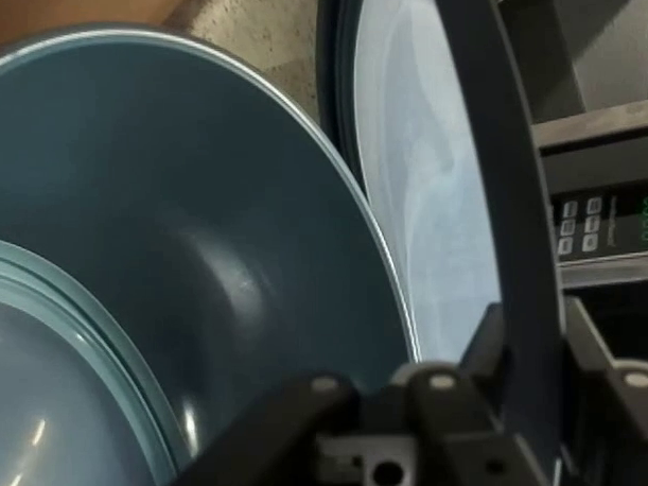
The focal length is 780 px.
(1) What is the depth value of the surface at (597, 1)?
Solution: 78.4 cm.
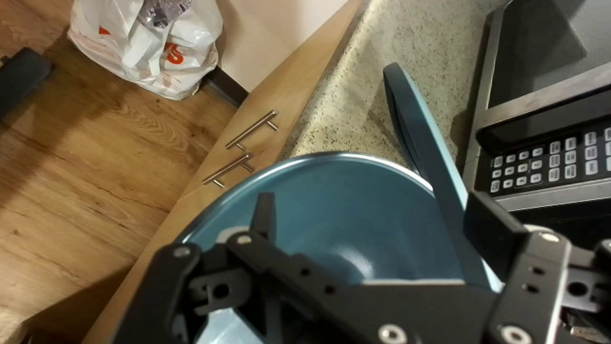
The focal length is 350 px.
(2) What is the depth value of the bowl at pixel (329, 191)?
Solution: 21.9 cm.
